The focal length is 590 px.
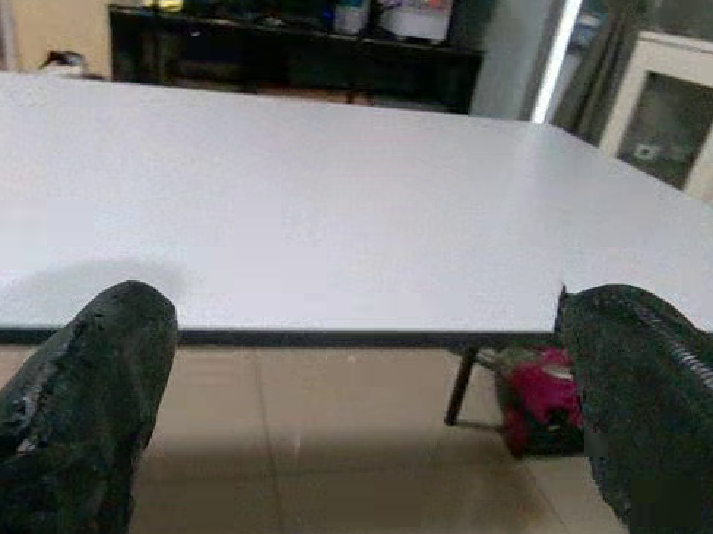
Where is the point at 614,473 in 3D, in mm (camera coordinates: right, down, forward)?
(37, 30, 86)

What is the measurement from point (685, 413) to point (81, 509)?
0.233 feet

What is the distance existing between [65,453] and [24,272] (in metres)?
0.354

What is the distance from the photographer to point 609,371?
0.289 ft

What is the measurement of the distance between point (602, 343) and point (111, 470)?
2.80 inches

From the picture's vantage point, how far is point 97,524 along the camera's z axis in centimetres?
6.9

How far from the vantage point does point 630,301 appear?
0.286ft

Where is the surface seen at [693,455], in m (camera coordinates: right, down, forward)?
(0.039, 0.022, 0.070)

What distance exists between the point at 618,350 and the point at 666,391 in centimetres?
1.1

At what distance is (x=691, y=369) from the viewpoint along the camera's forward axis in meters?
0.074

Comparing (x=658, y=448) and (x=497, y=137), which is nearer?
(x=658, y=448)

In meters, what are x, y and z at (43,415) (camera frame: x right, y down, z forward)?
(-0.034, 0.016, 0.063)

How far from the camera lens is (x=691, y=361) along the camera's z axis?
0.075 m

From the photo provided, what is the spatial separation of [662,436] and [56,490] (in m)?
0.072

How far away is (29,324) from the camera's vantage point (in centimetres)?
32.5

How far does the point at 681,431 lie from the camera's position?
0.072 m

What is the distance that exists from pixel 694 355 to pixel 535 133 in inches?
36.63

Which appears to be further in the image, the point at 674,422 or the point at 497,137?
the point at 497,137

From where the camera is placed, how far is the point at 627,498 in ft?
0.273

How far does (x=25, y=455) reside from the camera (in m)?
0.059

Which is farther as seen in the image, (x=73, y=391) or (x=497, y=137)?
(x=497, y=137)
